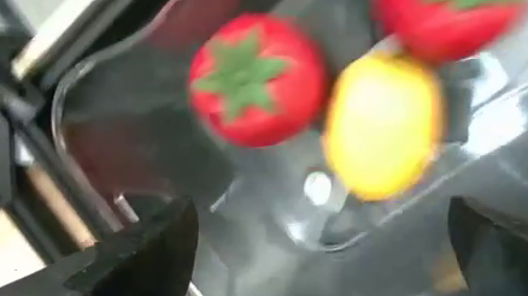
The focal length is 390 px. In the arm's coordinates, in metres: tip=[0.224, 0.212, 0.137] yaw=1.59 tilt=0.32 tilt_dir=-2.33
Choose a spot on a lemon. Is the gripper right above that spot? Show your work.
Lemon: at (385, 125)
Going straight down, the gripper lands at: (351, 162)
Gap right in the picture ~ 0.015 m
Gap up in the picture ~ 0.018 m
Picture right, in the arm's axes = (cos(yaw), sin(yaw)) = (cos(1.59), sin(1.59)) = (-0.019, 1.000)
Picture up, in the arm's axes = (-sin(yaw), cos(yaw)) = (-1.000, -0.019)
Move = gap right * picture right + gap up * picture up = 0.015 * (-0.019, 1.000) + 0.018 * (-1.000, -0.019) = (-0.018, 0.015) m
Target = tip + move = (0.224, 0.212) + (-0.018, 0.015) = (0.206, 0.227) m
Length of the move = sqrt((-0.018)**2 + 0.015**2) = 0.023 m
Lined up (within 0.02 m)? 0.023 >= 0.02, so no
